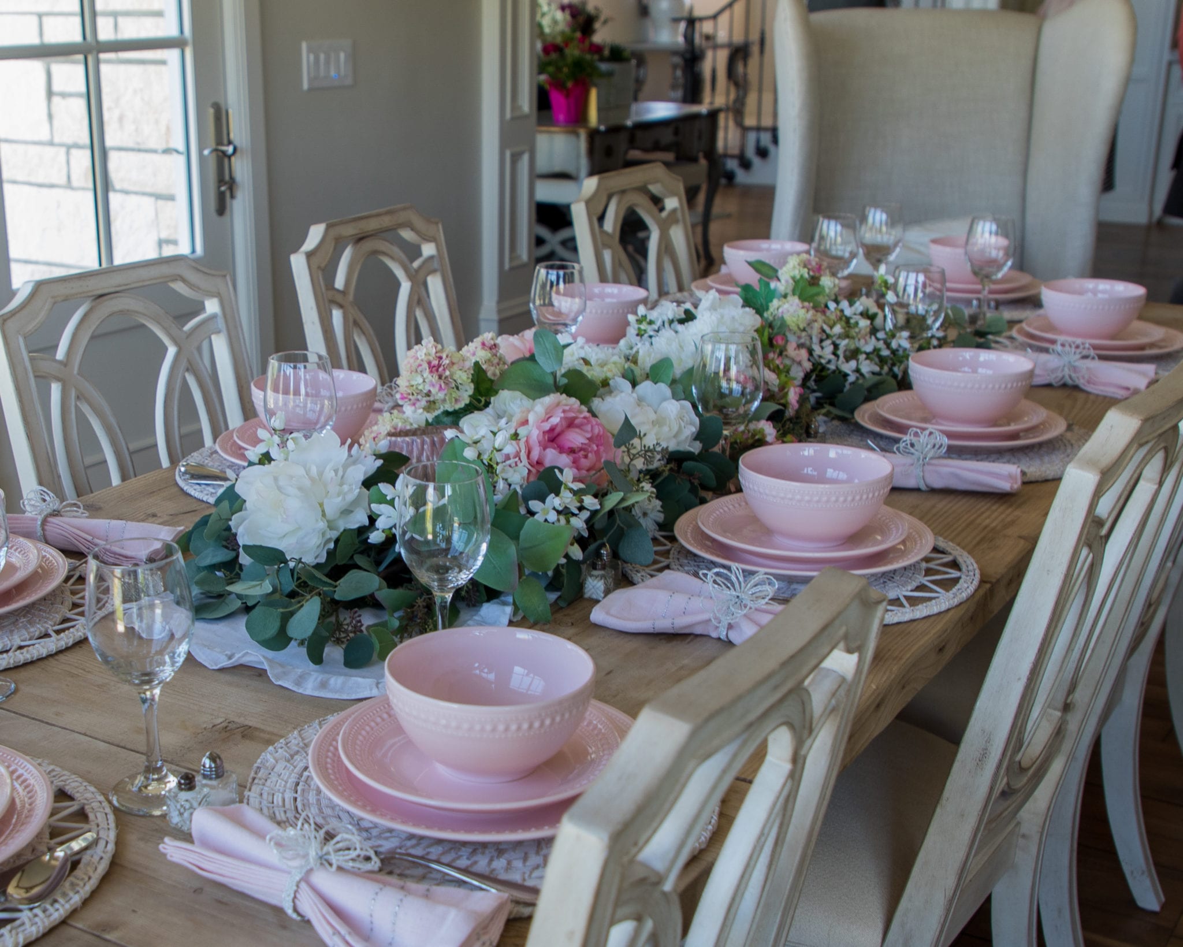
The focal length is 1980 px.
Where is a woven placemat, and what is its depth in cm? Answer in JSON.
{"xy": [302, 799], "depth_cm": 151.6}
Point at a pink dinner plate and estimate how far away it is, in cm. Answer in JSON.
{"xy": [456, 794], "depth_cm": 148.4}
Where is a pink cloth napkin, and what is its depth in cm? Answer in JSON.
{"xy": [674, 610], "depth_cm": 184.0}
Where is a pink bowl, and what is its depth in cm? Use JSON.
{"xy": [490, 697], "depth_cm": 156.6}
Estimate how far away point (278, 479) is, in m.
1.781
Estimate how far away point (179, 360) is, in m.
2.594
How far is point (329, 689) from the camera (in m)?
1.709
